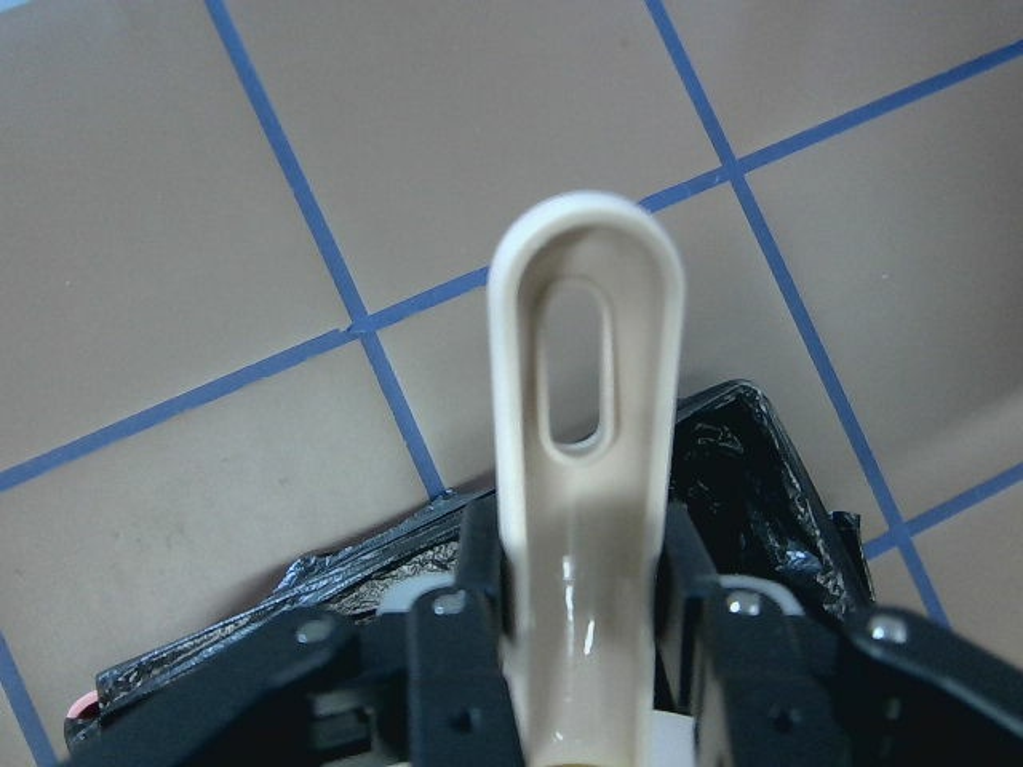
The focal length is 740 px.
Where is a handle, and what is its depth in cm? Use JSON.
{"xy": [581, 504], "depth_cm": 14.5}
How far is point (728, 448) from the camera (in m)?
0.346
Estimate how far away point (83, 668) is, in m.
0.370
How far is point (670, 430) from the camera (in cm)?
13.8
